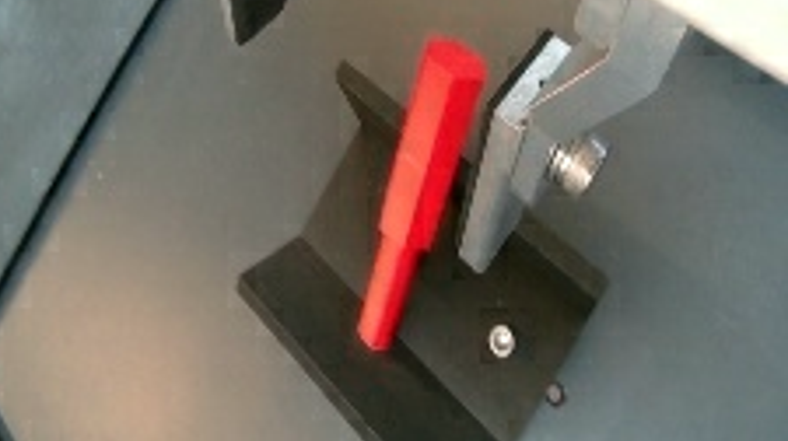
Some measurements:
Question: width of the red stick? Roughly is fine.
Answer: 2 cm

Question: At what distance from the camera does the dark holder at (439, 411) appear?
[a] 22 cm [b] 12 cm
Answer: a

